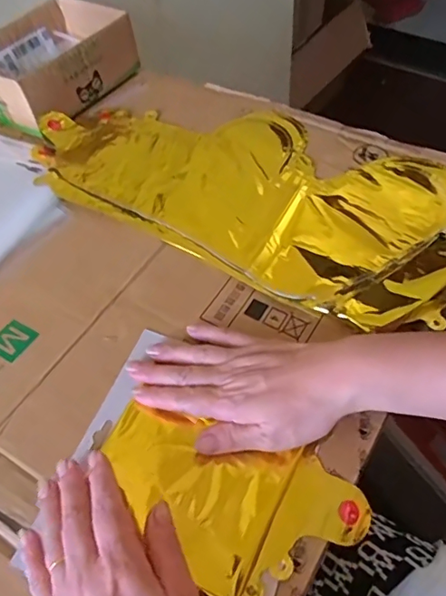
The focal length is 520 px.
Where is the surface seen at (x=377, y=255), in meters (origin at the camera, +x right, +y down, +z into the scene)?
(0.144, -0.040, 0.479)

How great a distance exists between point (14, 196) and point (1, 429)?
26.6 cm

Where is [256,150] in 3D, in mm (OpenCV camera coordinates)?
(37, -161, 569)

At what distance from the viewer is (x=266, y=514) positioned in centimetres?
34.1

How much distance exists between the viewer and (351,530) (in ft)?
1.120

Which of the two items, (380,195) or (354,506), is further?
(380,195)

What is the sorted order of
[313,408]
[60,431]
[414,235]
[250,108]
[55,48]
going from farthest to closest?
[55,48] > [250,108] > [414,235] > [60,431] > [313,408]

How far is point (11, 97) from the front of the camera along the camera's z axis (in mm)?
588

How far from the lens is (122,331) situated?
0.441 m

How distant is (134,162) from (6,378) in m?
0.275

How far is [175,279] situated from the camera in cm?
47.2

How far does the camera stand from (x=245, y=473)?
35.6cm

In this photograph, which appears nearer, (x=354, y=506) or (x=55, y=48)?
(x=354, y=506)

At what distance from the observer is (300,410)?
1.118ft

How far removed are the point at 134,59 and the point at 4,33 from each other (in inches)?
6.69

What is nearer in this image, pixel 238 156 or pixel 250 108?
pixel 238 156

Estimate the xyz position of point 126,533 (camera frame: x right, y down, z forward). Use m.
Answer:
(-0.056, 0.136, 0.295)

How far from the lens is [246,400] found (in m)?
0.356

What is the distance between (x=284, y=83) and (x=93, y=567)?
4.405 feet

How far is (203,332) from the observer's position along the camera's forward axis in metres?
0.422

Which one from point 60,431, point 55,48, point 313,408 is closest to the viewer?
point 313,408

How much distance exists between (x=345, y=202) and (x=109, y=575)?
1.246 feet

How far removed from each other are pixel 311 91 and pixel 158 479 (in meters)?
2.056
